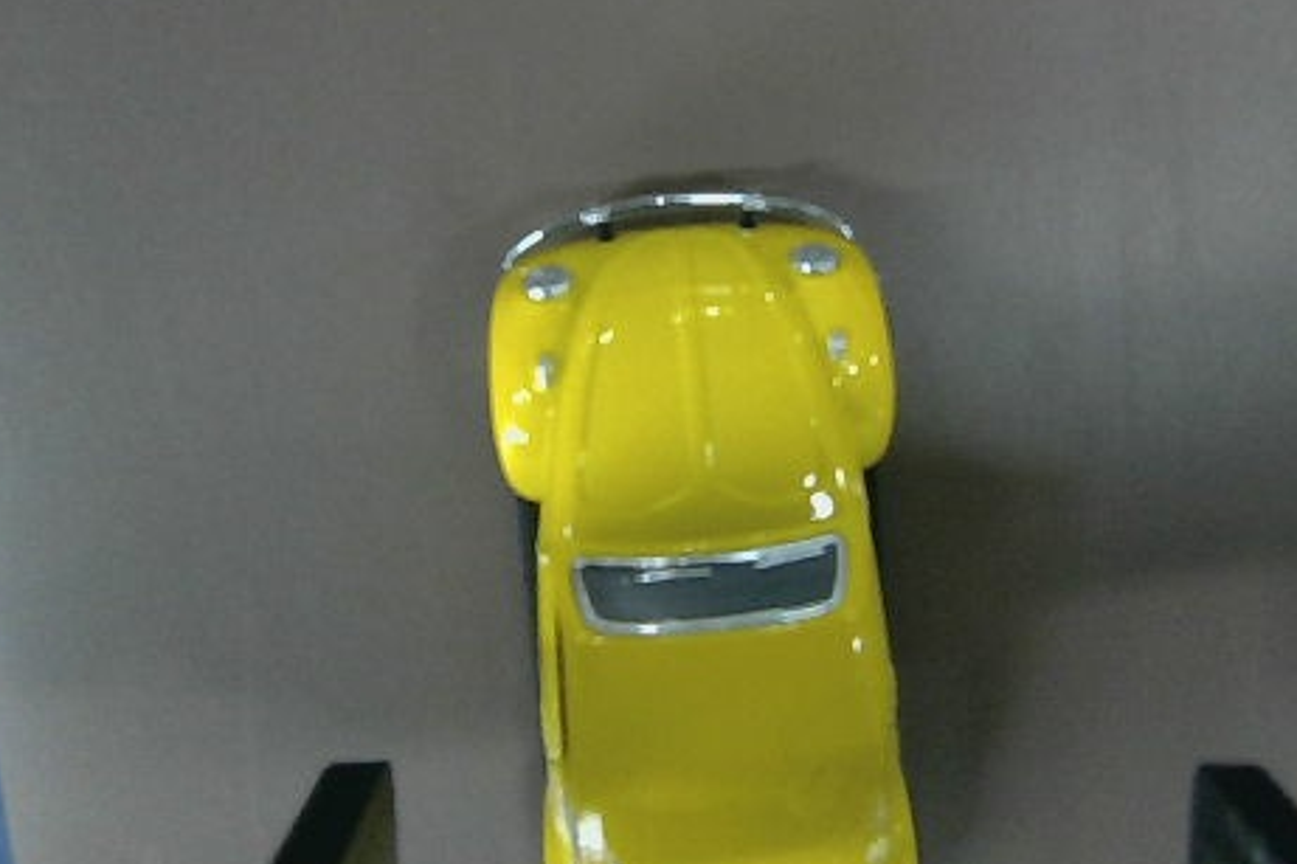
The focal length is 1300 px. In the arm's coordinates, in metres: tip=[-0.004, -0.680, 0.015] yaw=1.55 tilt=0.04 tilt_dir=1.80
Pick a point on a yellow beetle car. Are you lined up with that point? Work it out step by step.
Yellow beetle car: pixel (690, 356)
Going straight down, the gripper lands at: (784, 794)
Error right in the image ~ -0.011 m
Error up in the image ~ 0.057 m
Image right, in the arm's axes = (cos(yaw), sin(yaw)) = (cos(1.55), sin(1.55)) = (0.021, 1.000)
Image up, in the arm's axes = (-sin(yaw), cos(yaw)) = (-1.000, 0.021)
Move = error right * image right + error up * image up = -0.011 * (0.021, 1.000) + 0.057 * (-1.000, 0.021) = (-0.057, -0.010) m
Target = tip + move = (-0.004, -0.680) + (-0.057, -0.010) = (-0.061, -0.690) m
Length of the move = sqrt((-0.057)**2 + (-0.010)**2) = 0.058 m
Lined up (within 0.02 m)? 0.058 >= 0.02, so no
